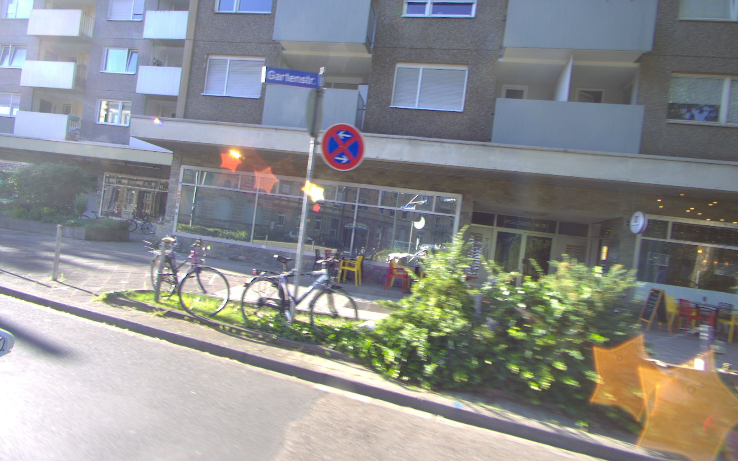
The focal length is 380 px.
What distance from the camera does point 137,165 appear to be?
19.3 metres

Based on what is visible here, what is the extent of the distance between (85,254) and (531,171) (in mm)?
12227

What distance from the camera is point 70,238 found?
529 inches

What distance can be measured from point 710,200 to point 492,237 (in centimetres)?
598

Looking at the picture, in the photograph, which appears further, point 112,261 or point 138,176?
point 138,176

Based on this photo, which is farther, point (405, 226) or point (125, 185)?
point (125, 185)

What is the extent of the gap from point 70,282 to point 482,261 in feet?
38.9

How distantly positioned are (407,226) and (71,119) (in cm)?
2019

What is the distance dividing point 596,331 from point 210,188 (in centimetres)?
1253

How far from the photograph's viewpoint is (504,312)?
13.2 feet

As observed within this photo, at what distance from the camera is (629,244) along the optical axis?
10.5 m

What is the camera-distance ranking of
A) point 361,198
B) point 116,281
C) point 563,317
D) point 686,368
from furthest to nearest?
point 361,198 → point 116,281 → point 686,368 → point 563,317

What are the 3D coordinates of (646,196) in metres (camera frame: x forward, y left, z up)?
(10.39, -7.57, 1.16)

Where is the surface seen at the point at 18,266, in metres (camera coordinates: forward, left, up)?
(7.59, 7.06, -0.50)

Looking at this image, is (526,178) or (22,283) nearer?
(22,283)

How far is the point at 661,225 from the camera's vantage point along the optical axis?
1089cm

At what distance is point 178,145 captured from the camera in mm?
12175

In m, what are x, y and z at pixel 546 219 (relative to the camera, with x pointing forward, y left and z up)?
(13.35, -6.20, 0.71)

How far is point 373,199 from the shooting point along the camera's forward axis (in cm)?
1199

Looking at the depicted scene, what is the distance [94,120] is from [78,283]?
60.9ft

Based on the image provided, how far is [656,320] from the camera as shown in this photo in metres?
10.3

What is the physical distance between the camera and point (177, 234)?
13.3 metres

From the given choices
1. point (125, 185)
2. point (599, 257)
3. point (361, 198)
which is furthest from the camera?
point (125, 185)
